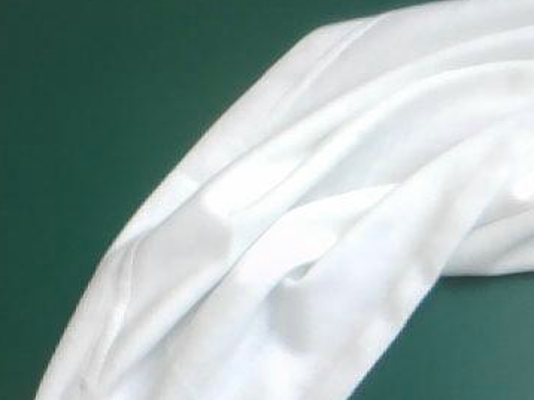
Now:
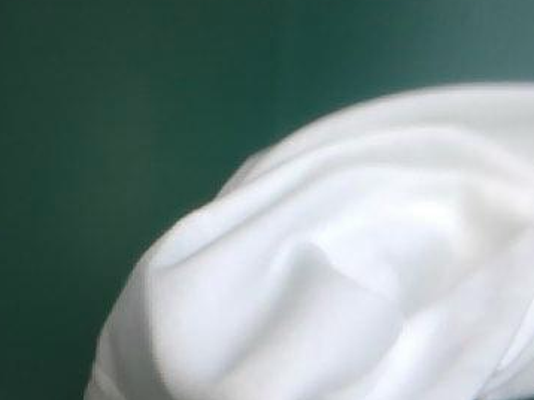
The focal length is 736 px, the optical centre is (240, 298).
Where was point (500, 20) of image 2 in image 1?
out of view
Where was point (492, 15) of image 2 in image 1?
out of view
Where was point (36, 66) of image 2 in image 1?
out of view
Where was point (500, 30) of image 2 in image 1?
out of view
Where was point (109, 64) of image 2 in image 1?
out of view
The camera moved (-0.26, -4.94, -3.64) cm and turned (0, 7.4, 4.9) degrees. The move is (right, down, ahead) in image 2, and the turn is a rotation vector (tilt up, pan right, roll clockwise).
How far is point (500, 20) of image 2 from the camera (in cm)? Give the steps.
Same point in image 1: out of view, so can't triangulate
Depth by eye: about 32.4 cm
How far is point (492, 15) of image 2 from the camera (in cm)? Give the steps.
Same point in image 1: out of view, so can't triangulate
Depth by eye: about 32.5 cm
